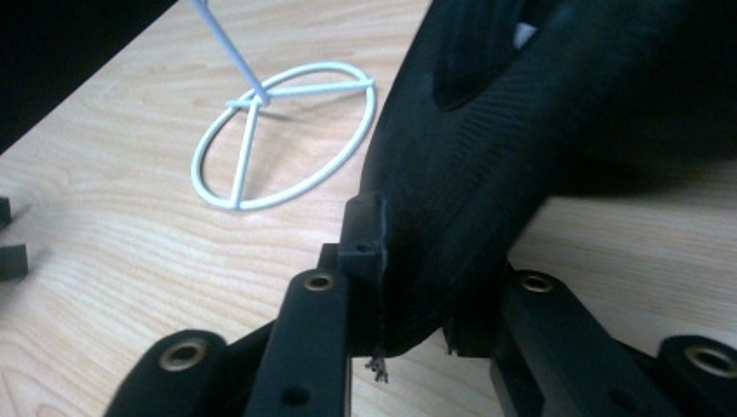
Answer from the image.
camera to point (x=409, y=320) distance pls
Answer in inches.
3.1 in
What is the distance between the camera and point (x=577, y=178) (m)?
0.163 m
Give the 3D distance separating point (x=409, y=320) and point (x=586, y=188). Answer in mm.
119 mm
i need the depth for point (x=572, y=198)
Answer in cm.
15.8 cm
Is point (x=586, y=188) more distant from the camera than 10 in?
no
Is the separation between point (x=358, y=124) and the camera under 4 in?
no
